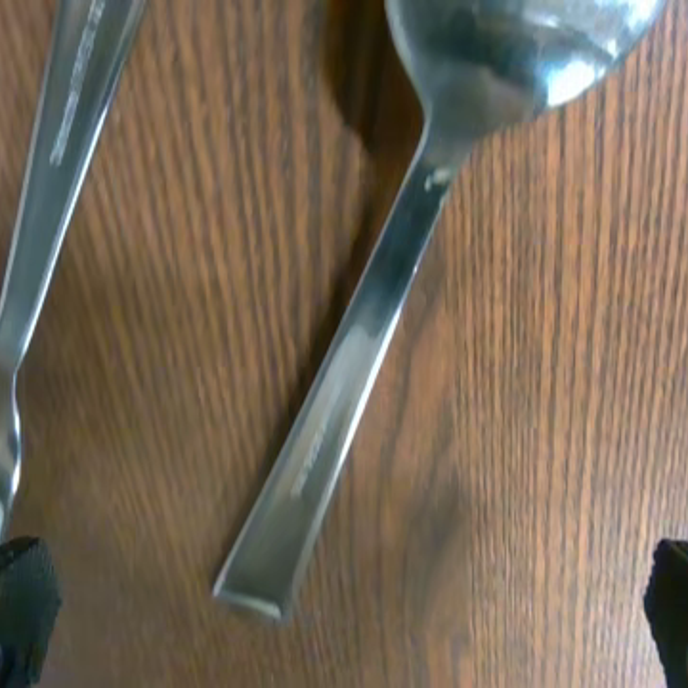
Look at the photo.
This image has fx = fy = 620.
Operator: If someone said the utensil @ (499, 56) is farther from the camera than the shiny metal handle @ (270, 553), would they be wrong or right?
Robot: Wrong
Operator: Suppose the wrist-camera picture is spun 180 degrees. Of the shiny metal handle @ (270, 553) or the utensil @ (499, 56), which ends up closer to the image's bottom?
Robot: The utensil
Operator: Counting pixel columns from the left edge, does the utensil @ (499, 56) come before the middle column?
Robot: No
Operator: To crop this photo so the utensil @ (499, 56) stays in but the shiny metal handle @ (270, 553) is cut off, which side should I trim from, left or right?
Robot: Left
